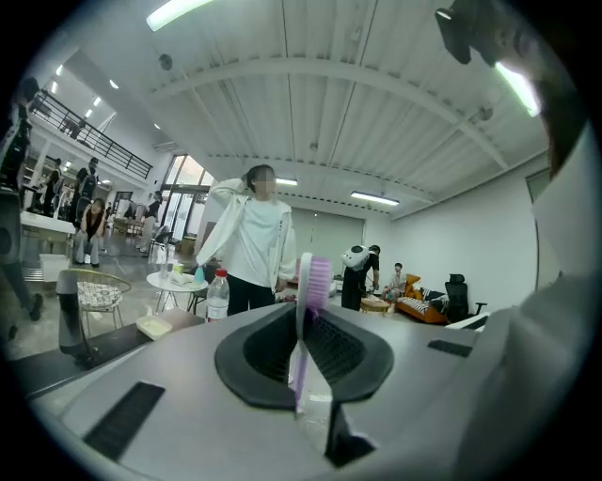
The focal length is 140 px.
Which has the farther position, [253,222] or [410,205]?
[410,205]

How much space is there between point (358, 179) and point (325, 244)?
2357 mm

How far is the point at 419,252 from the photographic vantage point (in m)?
3.203

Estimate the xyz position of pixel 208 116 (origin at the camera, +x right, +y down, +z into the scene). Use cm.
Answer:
(-133.5, -175.8, 147.5)

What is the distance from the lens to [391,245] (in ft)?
14.233

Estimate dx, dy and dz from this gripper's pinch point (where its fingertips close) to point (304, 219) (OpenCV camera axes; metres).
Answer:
(0.135, -0.632, 4.486)

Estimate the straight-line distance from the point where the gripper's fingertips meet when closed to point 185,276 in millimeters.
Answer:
1328

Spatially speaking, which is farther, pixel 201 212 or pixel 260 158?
pixel 201 212

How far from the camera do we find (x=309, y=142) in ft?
6.885

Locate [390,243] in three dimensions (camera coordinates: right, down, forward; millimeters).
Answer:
(3097, 234, 4348)

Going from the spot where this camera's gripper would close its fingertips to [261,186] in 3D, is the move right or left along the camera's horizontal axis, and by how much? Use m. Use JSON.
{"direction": "left", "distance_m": 0.279}

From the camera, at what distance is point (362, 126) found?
155.6 cm

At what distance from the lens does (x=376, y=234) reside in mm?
4406

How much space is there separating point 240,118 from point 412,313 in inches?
185.38

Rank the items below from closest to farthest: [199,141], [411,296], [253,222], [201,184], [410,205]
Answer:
1. [253,222]
2. [199,141]
3. [411,296]
4. [410,205]
5. [201,184]

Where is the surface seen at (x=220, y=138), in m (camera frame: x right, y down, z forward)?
(-1.481, -1.846, 2.132)

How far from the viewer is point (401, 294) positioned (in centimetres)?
285.9

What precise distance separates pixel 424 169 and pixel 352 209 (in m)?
2.621

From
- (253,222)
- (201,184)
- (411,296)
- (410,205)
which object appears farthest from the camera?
(201,184)

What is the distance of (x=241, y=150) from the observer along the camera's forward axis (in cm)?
250.8

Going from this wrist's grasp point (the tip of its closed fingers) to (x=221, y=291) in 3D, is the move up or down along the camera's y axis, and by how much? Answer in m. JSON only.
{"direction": "down", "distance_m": 0.103}

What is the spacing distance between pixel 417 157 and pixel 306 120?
189.4 cm

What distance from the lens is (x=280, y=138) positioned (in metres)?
2.092

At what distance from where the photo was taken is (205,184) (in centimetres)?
402.4

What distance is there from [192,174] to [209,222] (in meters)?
1.899

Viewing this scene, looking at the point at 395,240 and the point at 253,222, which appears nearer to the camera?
the point at 253,222

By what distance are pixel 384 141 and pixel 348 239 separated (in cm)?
319.5
